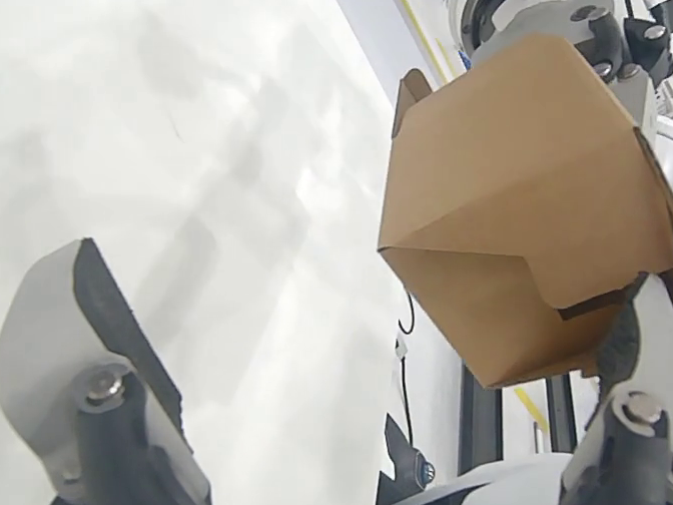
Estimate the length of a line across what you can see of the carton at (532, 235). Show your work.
True size ~ 11.2 cm
Edge pixels: (481, 63), (572, 369)
Size in the image = sqrt((572 - 481)**2 + (369 - 63)**2) = 319 px
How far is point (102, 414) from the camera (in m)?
0.068
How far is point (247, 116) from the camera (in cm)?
35.4
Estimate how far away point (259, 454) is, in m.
0.290
